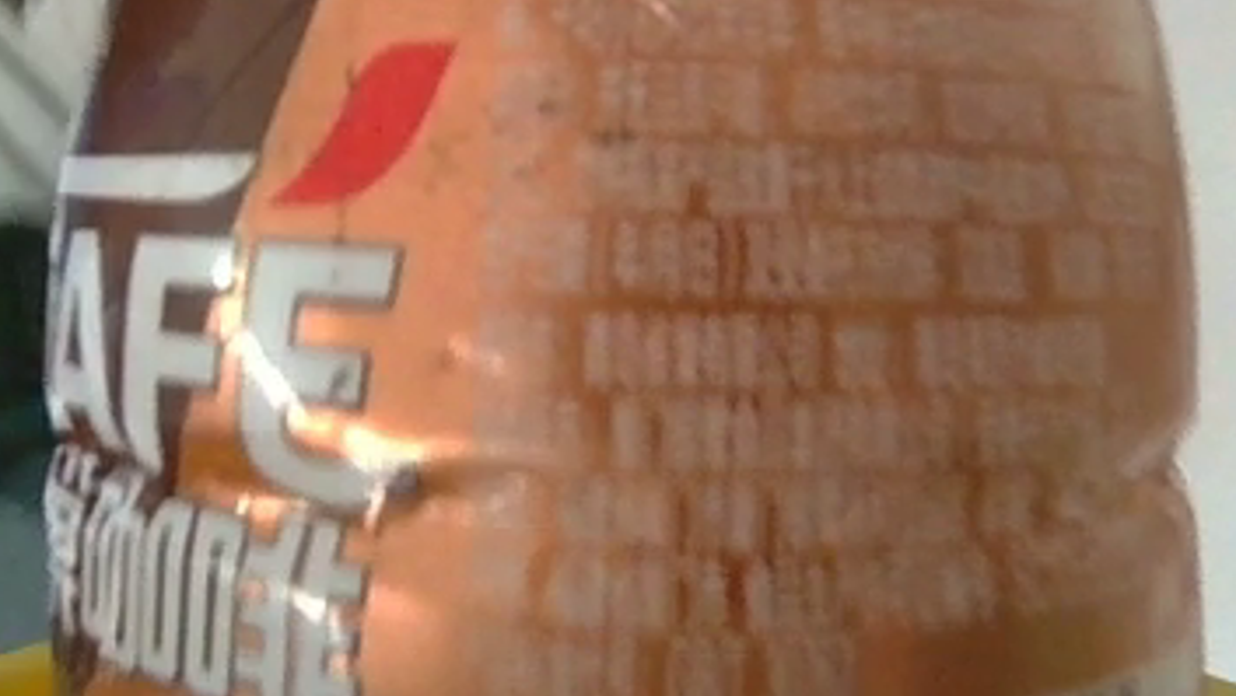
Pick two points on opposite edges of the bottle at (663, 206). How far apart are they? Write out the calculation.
True size ≈ 6.1 cm
Endpoints: (61, 206), (1185, 206)
Size in the image = 1185 − 61 = 1124 px
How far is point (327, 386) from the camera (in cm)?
6.2
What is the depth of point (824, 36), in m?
0.063
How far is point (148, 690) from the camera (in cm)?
6.4
